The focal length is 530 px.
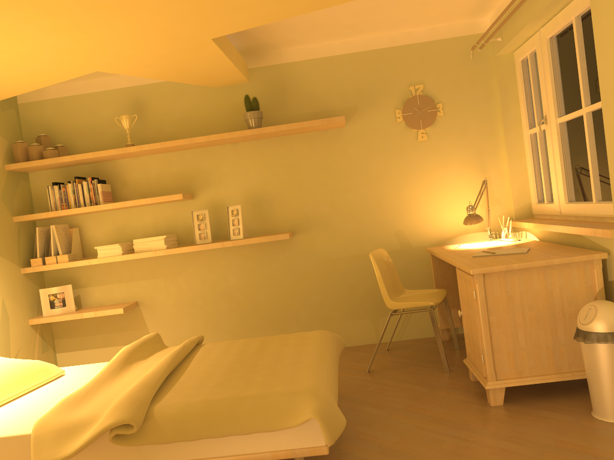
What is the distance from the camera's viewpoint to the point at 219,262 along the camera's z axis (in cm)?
429

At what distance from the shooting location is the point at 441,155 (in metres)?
4.15

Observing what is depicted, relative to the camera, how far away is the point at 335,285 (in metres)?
4.24

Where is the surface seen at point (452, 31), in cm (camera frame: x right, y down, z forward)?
(112, -153, 410)

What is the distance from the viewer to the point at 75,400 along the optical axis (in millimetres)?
2295

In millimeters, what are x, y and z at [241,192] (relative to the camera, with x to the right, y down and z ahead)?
(-520, -300, 4251)

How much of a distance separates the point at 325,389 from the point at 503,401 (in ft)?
3.91

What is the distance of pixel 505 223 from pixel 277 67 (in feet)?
7.10

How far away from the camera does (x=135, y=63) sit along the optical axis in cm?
323

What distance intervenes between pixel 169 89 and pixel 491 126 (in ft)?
8.35

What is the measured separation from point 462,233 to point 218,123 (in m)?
2.12

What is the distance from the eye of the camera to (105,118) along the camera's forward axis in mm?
4291

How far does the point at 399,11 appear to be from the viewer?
12.0 ft

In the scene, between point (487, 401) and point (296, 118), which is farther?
point (296, 118)

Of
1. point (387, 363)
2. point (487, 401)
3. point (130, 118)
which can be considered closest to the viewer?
point (487, 401)

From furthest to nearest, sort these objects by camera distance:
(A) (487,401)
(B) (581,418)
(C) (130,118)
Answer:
(C) (130,118) → (A) (487,401) → (B) (581,418)

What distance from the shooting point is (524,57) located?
12.6ft

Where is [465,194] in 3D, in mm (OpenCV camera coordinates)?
(1238, -278, 4150)

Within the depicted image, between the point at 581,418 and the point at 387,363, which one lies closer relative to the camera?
the point at 581,418

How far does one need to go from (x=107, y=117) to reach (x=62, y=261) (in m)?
1.20

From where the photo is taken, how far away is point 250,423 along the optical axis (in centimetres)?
204

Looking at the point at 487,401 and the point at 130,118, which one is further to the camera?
the point at 130,118

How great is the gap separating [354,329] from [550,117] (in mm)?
2100
